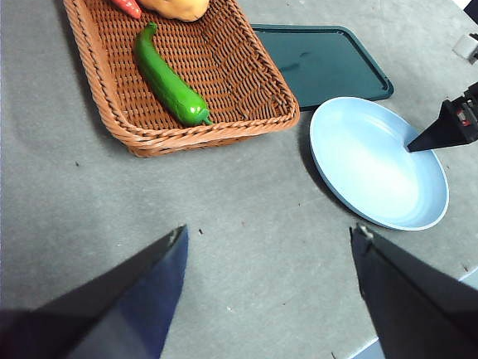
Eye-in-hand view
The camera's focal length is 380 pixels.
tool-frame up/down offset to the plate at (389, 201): down: 138 mm
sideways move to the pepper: left: 99 mm
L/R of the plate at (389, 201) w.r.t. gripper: right
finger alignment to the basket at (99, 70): left: 146 mm, up: 31 mm
